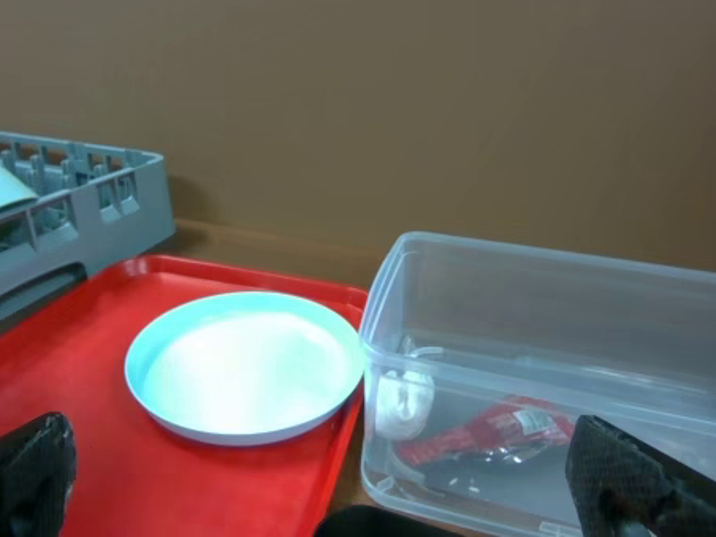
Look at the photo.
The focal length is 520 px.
Exercise: find the lateral displacement from the fingertips to the red wrapper. Don't use digits. Answer: right: eleven centimetres
Would you say the plate at (247, 361) is less than 17 centimetres from the gripper's fingertips? (yes/no) Answer: no
How much reach is still needed along the approach axis to get level with the red wrapper? Don't use digits. Answer: fifteen centimetres
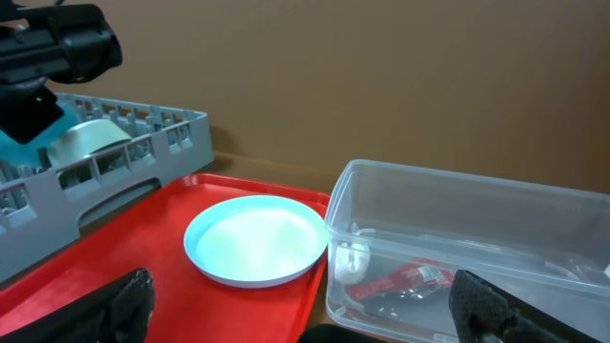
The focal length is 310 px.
Exercise: find the lateral displacement from the fingertips to the plate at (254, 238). Don't use digits. Answer: left: seven centimetres
How much reach is still needed along the approach axis to get level with the plate? Don't use digits. Answer: twenty-seven centimetres
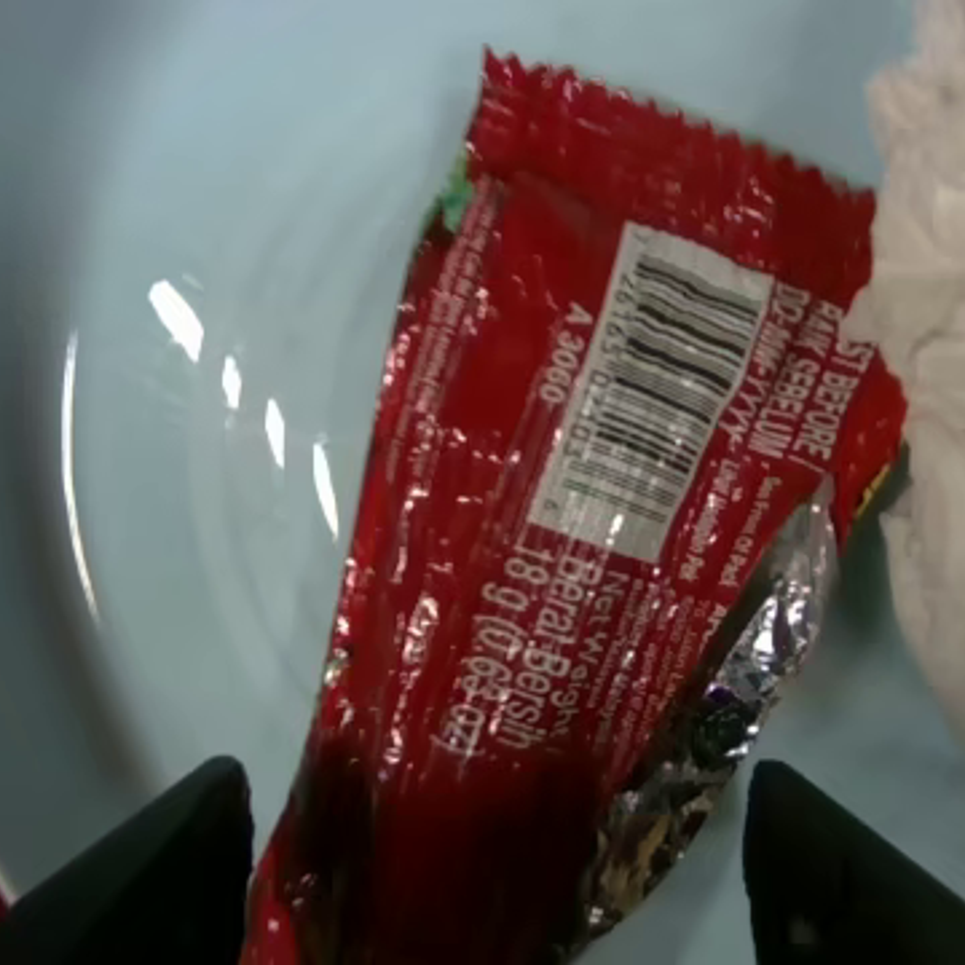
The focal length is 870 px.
Exercise: find the lateral displacement from the fingertips to the plate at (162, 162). Don't use digits. Answer: left: four centimetres
How much reach is still needed along the approach axis to get level with the plate? Don't use digits. Answer: five centimetres
